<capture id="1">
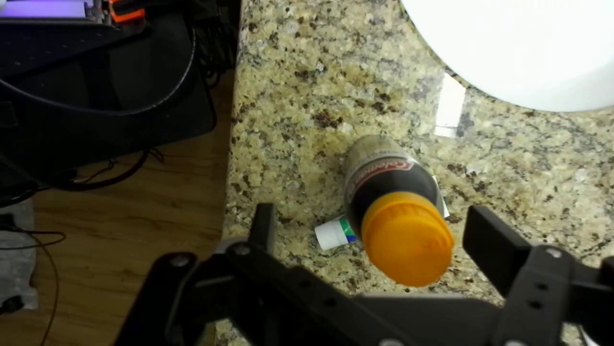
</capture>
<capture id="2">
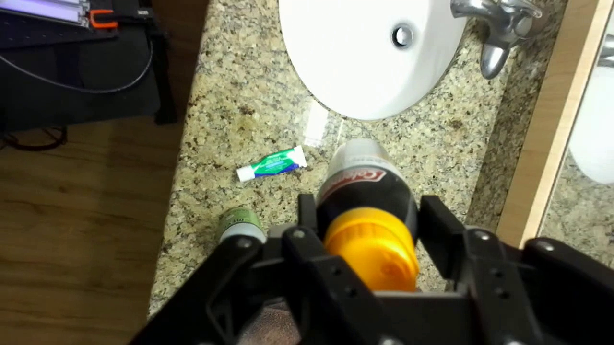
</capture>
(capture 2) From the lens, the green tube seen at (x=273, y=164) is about 58 cm away.
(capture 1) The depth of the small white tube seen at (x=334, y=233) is 32 cm.
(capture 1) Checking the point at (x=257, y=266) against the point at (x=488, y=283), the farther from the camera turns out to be the point at (x=488, y=283).
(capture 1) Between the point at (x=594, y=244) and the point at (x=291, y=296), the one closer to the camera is the point at (x=291, y=296).
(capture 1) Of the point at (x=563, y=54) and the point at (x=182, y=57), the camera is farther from the point at (x=182, y=57).
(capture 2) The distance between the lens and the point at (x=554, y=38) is 57 cm.
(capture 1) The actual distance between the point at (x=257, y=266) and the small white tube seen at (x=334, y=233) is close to 21 cm.
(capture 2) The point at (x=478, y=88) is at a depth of 65 cm.
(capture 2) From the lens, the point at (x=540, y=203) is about 55 cm away.
